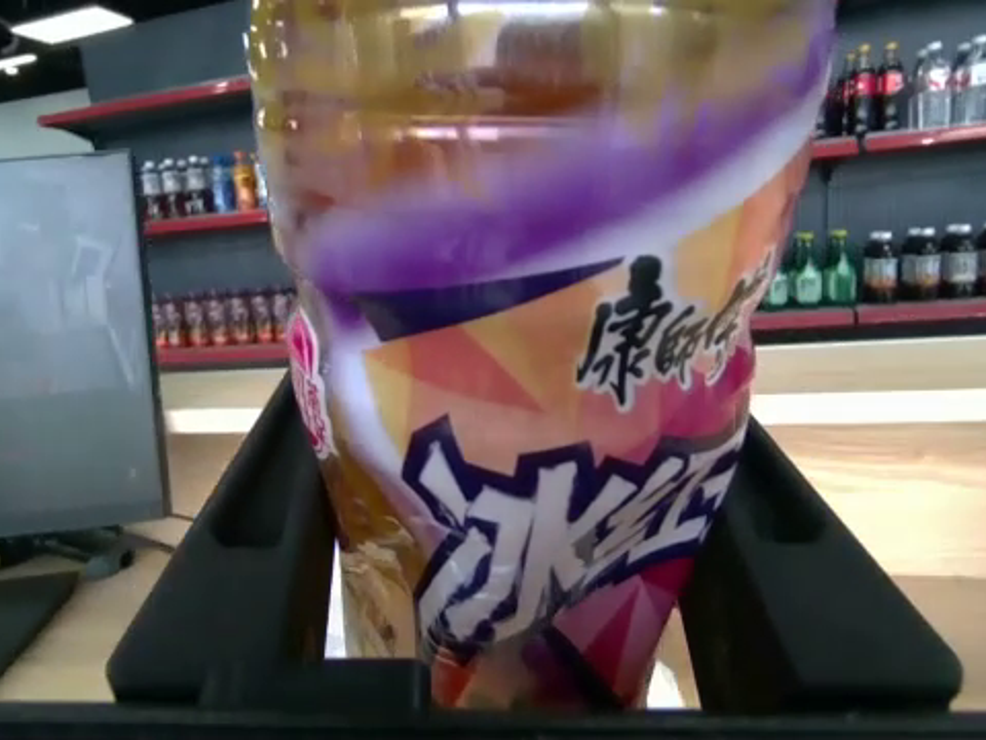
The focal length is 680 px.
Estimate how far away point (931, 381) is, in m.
0.40
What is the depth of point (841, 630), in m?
0.07
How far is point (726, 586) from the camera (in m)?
0.08
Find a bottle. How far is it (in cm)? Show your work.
Location: (956, 245)
Edge pixels: (960, 225), (960, 297)
Apparent span = 297 - 225 = 72 px
Actual span ~ 17.4 cm
Distance = focal length * actual span / apparent span = 680 * 17.4 / 72 = 164.3 cm
